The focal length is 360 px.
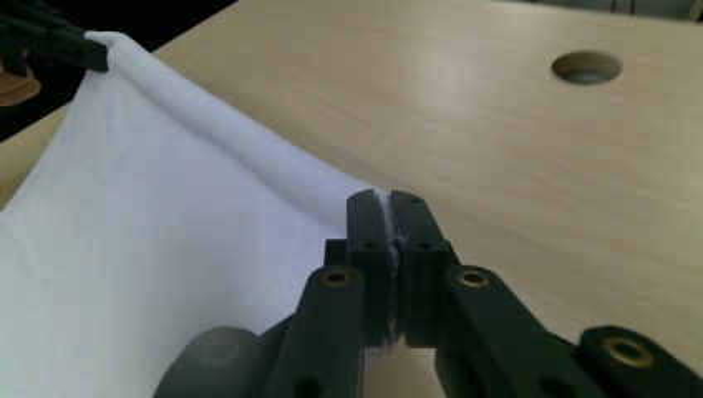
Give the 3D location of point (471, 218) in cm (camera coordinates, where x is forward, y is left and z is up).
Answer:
(23.3, -7.8, -1.3)

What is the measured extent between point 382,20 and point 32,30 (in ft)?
1.10

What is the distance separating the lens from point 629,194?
21.4cm

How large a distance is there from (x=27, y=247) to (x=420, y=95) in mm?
341

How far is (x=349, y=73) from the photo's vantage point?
1.231ft

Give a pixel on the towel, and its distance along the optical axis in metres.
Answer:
(166, 216), 0.244 metres

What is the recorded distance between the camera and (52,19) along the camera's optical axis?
0.30 metres

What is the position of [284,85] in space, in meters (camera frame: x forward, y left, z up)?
(0.393, 0.073, 0.124)

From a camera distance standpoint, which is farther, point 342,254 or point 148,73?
point 148,73

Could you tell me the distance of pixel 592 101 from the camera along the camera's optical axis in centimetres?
26.8

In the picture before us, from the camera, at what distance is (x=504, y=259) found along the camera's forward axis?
21.0cm

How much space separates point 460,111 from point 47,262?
0.34 meters

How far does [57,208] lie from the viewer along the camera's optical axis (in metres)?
0.28

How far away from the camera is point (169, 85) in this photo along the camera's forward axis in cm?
25.8

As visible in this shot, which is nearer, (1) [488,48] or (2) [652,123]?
(2) [652,123]

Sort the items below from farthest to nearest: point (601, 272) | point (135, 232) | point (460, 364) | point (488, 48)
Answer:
1. point (488, 48)
2. point (135, 232)
3. point (601, 272)
4. point (460, 364)

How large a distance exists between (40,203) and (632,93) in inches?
18.49

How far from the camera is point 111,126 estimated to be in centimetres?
28.7
